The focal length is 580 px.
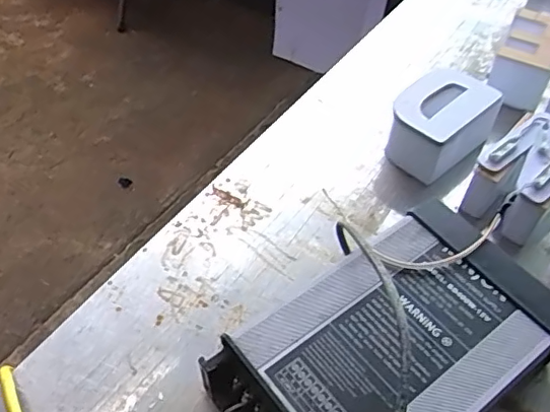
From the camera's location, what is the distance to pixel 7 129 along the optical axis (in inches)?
63.54

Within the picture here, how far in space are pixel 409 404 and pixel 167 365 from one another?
0.141 metres

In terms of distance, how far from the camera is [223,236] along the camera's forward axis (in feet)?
1.322

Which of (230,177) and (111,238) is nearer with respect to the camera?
(230,177)

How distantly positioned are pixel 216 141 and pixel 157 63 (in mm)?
421

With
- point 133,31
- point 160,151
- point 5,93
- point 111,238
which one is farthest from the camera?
point 133,31

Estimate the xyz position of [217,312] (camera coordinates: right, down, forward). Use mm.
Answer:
(-36, 67, 363)

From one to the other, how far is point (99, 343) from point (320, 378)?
0.458 feet

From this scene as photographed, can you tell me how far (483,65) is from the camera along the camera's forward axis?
21.34 inches

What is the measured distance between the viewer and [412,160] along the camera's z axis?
43.4cm

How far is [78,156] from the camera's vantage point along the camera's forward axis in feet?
5.170

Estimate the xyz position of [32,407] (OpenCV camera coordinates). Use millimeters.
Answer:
(-133, 111, 319)

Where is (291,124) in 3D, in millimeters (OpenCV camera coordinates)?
(14, -68, 486)

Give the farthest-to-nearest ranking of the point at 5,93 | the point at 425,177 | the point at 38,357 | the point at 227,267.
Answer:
the point at 5,93 > the point at 425,177 > the point at 227,267 > the point at 38,357

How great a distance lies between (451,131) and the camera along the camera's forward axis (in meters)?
0.410

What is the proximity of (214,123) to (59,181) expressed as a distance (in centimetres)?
44.1

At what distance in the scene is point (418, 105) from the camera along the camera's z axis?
1.397 ft

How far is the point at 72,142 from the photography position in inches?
63.08

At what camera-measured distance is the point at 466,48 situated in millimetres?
558

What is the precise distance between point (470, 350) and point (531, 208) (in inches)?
5.10

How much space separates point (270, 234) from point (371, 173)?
0.331 ft

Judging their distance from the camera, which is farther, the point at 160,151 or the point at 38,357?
the point at 160,151
